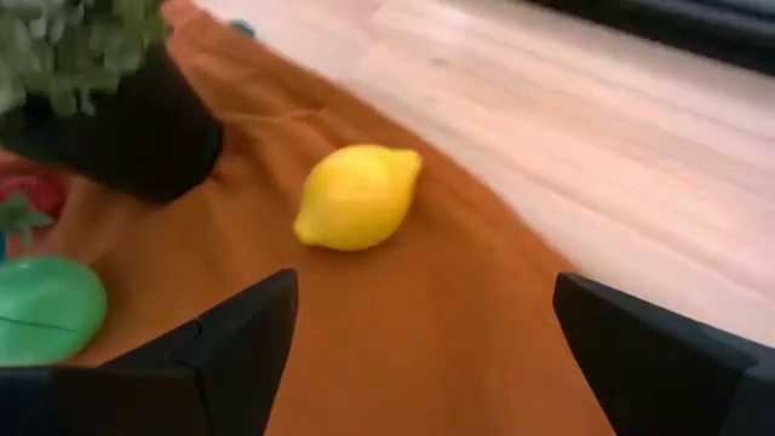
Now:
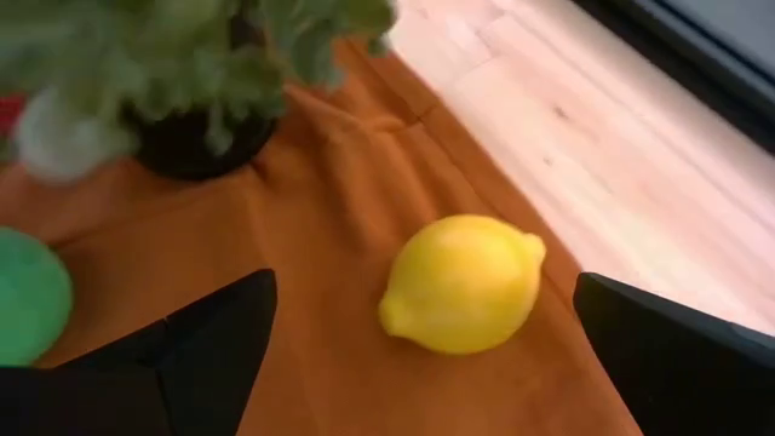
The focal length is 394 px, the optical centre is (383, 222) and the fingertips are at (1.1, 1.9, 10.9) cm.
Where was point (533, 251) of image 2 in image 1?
[404, 158]
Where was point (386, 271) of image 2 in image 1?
[298, 205]
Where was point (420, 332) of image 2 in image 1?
[325, 237]
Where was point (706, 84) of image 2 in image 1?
out of view
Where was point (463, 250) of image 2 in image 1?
[344, 172]
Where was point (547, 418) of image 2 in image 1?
[445, 273]
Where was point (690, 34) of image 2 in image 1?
out of view
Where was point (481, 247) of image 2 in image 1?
[359, 166]
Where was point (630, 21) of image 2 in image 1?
out of view
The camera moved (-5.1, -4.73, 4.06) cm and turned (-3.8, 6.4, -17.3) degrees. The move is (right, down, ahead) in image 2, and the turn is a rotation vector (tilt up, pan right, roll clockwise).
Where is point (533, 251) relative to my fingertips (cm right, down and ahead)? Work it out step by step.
Same point in image 1: (404, 158)
Lens distortion: small
Corrected for the turn = (404, 158) rotated by (3.8, -6.4, 17.3) degrees = (383, 134)
Shift in x = 383 - 533 = -150 px
Pixels from centre = 383 - 383 = 0 px
Depth = (focal length * move right - pixels from centre * move ahead) / shift = (394 * (-5.1) - 0 * 4.06) / (-150) = (-2009.4 - 0) / (-150) = -2009.4 / (-150) = 13.4 cm
Right of the camera = (x - centre x) * depth / focal length = (533 - 383) * 13.4 / 394 = 5.1 cm
Down from the camera = (y - centre y) * depth / focal length = (251 - 222) * 13.4 / 394 = 1.0 cm
Offset = (right, down, depth) - fingertips = (5.1, 1.0, 13.4) - (1.1, 1.9, 10.9) = (4.0, -0.9, 2.5) cm
Between the fingers? no
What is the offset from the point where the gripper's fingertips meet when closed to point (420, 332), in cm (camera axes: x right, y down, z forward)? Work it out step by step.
Same point in image 1: (325, 237)
Lens distortion: small
Corrected for the turn = (325, 237) rotated by (3.8, -6.4, 17.3) degrees = (282, 186)
Shift in y = 186 - 332 = -146 px
Pixels from centre = 186 - 222 = -36 px
Depth = (focal length * move down - pixels from centre * move ahead) / shift = (394 * (-4.73) - (-36) * 4.06) / (-146) = (-1863.62 - (-146.16)) / (-146) = -1717.46 / (-146) = 11.8 cm
Right of the camera = (x - centre x) * depth / focal length = (420 - 383) * 11.8 / 394 = 1.1 cm
Down from the camera = (y - centre y) * depth / focal length = (332 - 222) * 11.8 / 394 = 3.3 cm
Offset = (right, down, depth) - fingertips = (1.1, 3.3, 11.8) - (1.1, 1.9, 10.9) = (0.0, 1.4, 0.9) cm
Between the fingers? maybe
